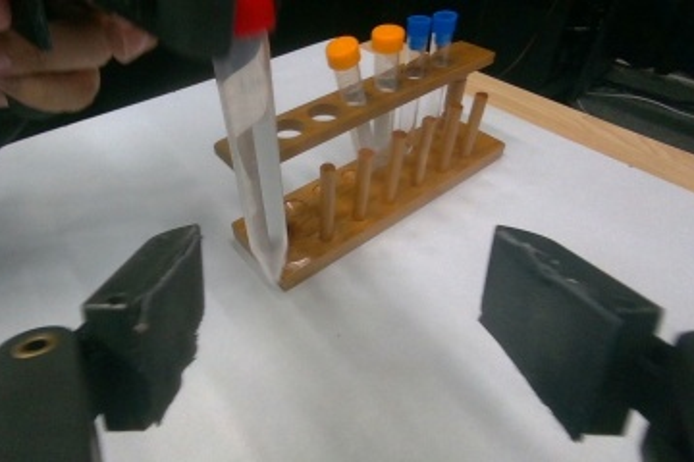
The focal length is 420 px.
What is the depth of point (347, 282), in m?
0.283
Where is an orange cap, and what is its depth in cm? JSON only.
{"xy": [344, 47], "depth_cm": 25.5}
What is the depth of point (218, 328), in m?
0.262
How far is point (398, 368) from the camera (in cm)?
23.7
